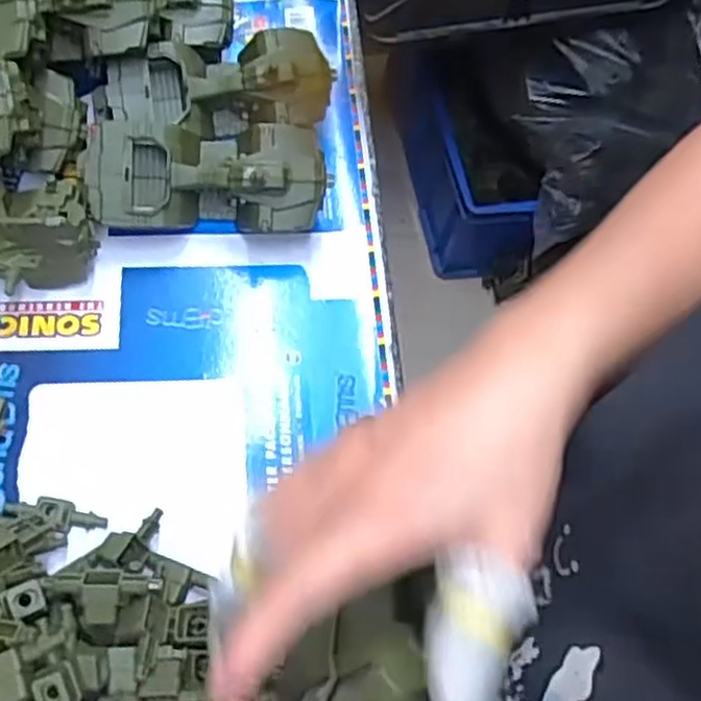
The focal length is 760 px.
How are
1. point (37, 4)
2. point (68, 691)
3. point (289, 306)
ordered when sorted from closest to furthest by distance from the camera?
point (68, 691)
point (37, 4)
point (289, 306)

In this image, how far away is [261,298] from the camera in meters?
0.580

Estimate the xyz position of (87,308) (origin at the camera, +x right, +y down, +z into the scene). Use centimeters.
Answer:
(-19.9, -3.2, 55.3)

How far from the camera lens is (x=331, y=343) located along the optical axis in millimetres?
569

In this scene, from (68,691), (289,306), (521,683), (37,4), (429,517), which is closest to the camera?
(429,517)

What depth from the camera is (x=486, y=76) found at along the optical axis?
108.5 centimetres

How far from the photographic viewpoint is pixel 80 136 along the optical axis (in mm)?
555

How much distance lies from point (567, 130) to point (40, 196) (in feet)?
2.748

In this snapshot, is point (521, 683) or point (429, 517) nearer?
point (429, 517)

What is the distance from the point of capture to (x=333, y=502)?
248mm

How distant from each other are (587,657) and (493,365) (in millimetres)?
94

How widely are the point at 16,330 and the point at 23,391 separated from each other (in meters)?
0.051

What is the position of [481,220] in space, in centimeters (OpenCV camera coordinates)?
(21.2, -21.6, 126.9)

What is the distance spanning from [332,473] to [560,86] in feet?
3.231

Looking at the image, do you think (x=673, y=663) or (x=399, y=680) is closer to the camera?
(x=673, y=663)

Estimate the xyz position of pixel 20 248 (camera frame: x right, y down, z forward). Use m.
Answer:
(-0.229, -0.071, 0.501)

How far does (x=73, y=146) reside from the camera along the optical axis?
1.831ft

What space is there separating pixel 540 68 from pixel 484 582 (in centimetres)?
98.5

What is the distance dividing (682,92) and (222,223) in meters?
0.808

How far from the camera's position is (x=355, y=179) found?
0.624m

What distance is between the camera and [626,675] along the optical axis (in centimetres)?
21.5

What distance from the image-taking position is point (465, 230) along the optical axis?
137.6cm

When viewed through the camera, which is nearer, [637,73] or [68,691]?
[68,691]
